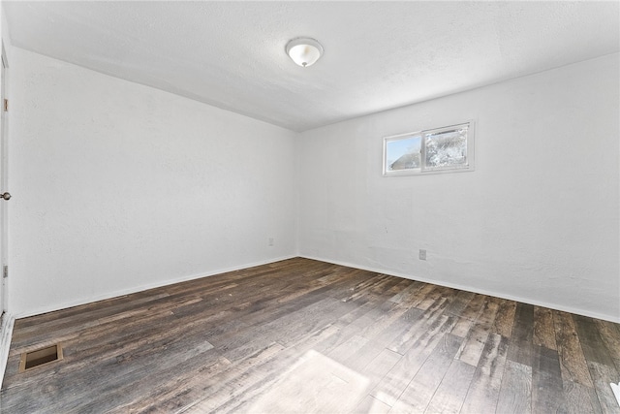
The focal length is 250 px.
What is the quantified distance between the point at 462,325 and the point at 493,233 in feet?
4.27

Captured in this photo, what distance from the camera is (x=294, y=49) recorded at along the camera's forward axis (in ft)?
7.22

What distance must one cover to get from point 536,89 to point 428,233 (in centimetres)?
193

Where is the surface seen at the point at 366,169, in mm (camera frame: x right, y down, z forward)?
(910, -607, 4051)

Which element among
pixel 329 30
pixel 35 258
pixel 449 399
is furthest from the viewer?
pixel 35 258

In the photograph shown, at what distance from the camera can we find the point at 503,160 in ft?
9.39

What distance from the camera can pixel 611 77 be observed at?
2.33 metres

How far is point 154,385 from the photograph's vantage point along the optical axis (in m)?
1.44

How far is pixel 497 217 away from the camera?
2900mm

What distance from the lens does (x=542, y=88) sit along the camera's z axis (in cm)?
262

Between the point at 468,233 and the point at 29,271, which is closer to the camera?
the point at 29,271

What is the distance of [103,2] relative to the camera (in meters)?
1.75

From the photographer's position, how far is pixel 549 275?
260 centimetres

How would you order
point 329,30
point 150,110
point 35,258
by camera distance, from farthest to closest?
point 150,110 → point 35,258 → point 329,30

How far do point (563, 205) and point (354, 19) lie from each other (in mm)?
2690

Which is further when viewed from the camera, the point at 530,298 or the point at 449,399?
the point at 530,298

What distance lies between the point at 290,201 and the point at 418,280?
2620 mm

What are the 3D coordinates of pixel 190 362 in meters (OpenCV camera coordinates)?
(-0.79, 1.02, 1.66)

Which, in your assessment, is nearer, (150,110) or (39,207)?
(39,207)

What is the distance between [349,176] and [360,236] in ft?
3.31

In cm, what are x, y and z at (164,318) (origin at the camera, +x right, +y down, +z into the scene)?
(-131, 100, 227)

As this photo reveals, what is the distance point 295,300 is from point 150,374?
1.46 metres

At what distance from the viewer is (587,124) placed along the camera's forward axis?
2.43m
